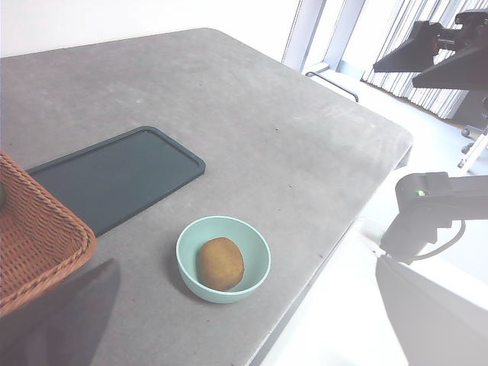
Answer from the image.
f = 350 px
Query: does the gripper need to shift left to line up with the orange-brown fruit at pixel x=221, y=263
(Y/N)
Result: Y
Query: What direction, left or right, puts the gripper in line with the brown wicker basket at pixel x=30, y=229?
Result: left
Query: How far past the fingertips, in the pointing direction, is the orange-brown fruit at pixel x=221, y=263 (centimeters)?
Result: 26.8
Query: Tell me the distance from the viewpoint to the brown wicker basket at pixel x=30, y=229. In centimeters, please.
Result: 42.6
